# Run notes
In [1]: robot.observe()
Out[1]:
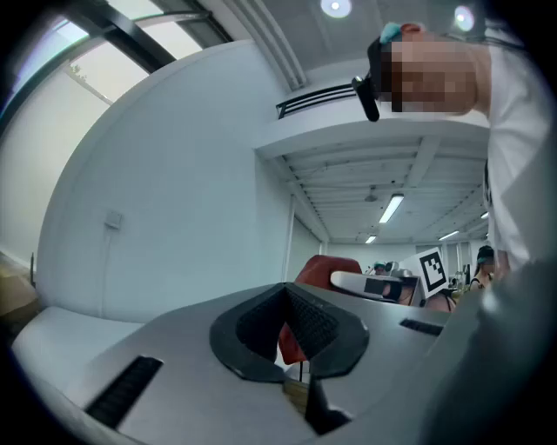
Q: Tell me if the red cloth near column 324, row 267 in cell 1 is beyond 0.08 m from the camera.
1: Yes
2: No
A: 1
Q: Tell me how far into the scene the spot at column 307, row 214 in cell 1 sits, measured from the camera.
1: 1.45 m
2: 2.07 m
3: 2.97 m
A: 3
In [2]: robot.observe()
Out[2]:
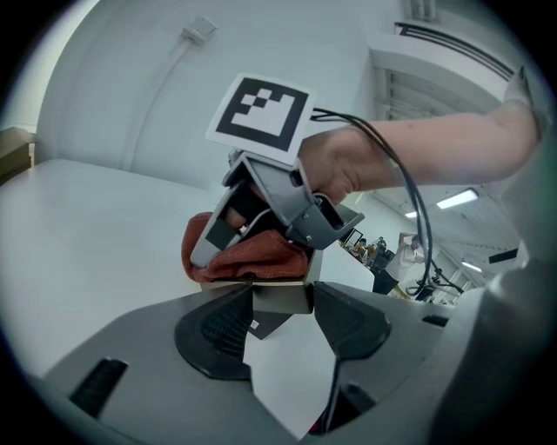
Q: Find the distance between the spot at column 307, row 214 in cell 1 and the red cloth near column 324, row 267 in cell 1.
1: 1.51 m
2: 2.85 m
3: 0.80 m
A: 2
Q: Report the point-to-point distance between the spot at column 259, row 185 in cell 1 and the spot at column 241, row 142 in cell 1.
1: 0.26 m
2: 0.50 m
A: 2
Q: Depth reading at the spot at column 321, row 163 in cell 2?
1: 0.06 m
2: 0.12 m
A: 2
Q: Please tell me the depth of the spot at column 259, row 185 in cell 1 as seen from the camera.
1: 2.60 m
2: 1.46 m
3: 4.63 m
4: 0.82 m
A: 2
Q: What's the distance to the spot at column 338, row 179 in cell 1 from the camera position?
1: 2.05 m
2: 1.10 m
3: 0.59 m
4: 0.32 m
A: 1
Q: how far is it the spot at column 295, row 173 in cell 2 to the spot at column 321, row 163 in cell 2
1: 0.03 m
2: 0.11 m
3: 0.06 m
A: 1
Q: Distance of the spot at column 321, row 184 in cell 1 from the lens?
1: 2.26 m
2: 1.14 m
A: 1
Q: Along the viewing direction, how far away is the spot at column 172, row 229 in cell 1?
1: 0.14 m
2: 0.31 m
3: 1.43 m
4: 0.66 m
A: 4
